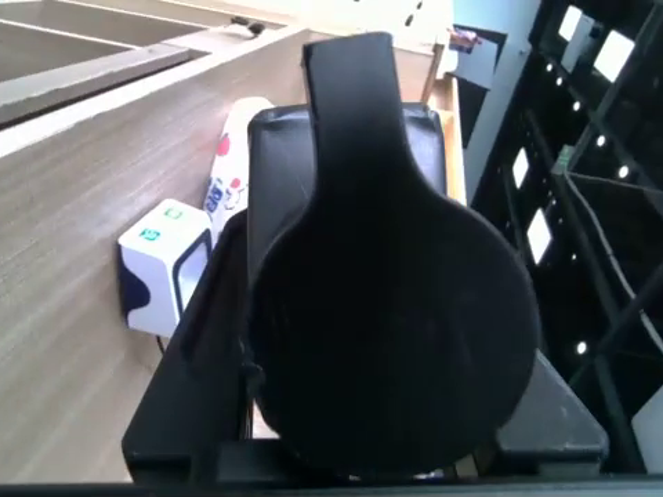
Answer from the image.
[INFO] point (158, 28) distance to camera: 865 mm
[INFO] point (214, 207) camera depth: 552 mm
[INFO] point (276, 93) depth estimate: 737 mm
[INFO] point (141, 366) vs point (196, 245) nearer: point (196, 245)
[INFO] Euclidean point (158, 28)–point (239, 95): 437 mm
[INFO] point (141, 366) ↔ point (276, 93) distance: 479 mm
[INFO] lens-to-point (239, 95) distance: 582 mm
